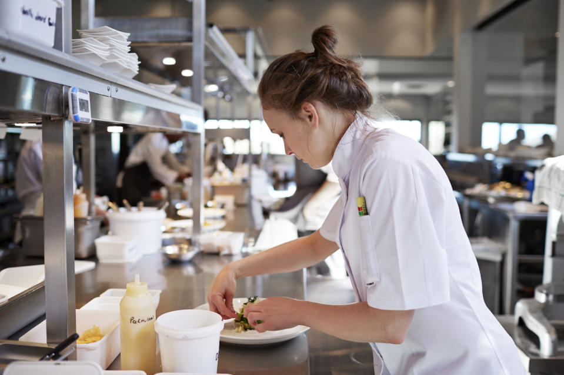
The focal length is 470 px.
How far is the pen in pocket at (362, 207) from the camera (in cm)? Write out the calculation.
Opposite edges: (360, 196), (363, 216)
Physical span ≈ 4.0 cm
Apparent span = sqrt((363 - 360)^2 + (216 - 196)^2) = 20 px
Depth = focal length * physical span / apparent span = 470 * 4.0 / 20 = 94.0 cm
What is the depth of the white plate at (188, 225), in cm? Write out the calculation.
Opposite edges: (163, 225), (225, 225)
Physical span ≈ 36.4 cm
Apparent span = 225 - 163 = 62 px
Depth = focal length * physical span / apparent span = 470 * 36.4 / 62 = 275.9 cm
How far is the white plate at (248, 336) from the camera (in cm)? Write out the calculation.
Opposite edges: (195, 308), (308, 328)
Physical span ≈ 29.2 cm
Apparent span = sqrt((308 - 195)^2 + (328 - 308)^2) = 115 px
Depth = focal length * physical span / apparent span = 470 * 29.2 / 115 = 119.3 cm
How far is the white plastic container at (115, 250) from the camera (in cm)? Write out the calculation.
Opposite edges: (95, 249), (140, 249)
Physical span ≈ 18.8 cm
Apparent span = 140 - 95 = 45 px
Depth = focal length * physical span / apparent span = 470 * 18.8 / 45 = 196.4 cm
